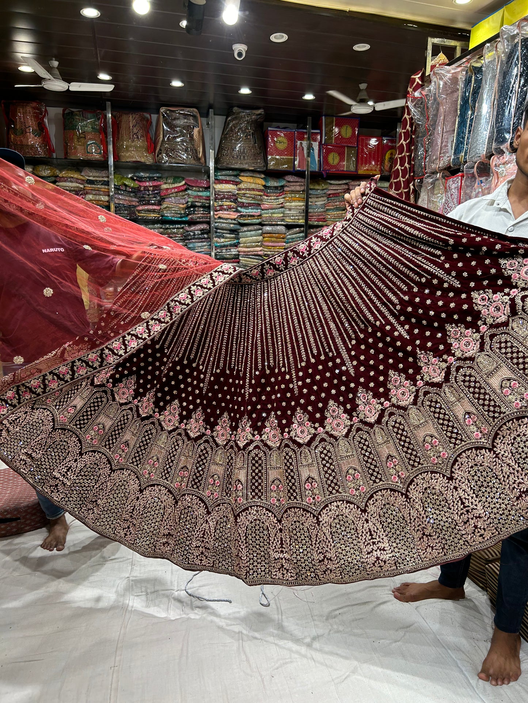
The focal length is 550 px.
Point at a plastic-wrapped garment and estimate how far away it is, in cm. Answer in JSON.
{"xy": [486, 106], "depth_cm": 348.1}
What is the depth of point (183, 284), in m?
2.73
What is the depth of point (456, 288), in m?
2.52
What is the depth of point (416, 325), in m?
2.56
